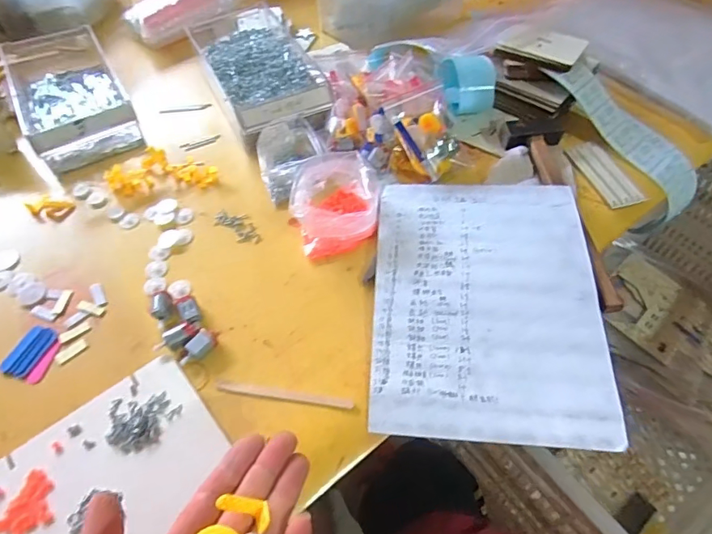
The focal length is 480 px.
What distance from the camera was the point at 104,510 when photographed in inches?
10.49

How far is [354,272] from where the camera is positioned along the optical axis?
18.93 inches

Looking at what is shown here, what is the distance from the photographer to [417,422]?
39.2cm

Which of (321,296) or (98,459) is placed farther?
(321,296)

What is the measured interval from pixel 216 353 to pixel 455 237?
0.859 ft

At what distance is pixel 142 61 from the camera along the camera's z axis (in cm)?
76.8

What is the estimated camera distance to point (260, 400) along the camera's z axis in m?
0.40

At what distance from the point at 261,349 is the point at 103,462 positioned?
155 millimetres

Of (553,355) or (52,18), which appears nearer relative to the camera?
(553,355)

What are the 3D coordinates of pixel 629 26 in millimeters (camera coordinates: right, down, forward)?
(426, -375, 769)

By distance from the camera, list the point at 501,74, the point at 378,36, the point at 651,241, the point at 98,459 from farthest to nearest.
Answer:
the point at 651,241, the point at 378,36, the point at 501,74, the point at 98,459

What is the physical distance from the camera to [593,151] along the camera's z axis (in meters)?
0.59

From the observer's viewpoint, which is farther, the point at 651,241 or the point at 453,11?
the point at 651,241

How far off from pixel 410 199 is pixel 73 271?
0.37 m

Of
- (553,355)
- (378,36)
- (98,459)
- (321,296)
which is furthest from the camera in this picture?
(378,36)

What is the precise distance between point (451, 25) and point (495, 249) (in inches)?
19.11

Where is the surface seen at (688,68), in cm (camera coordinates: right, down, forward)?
(42.4, -25.3, 63.3)

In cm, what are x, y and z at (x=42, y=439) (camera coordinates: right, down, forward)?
(-26.0, 14.3, 38.1)

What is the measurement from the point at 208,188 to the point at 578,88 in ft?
1.50

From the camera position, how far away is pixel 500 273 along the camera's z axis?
18.33 inches

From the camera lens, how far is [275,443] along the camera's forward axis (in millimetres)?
306

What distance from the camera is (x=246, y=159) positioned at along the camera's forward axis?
60.7cm

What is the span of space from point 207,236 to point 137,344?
136mm
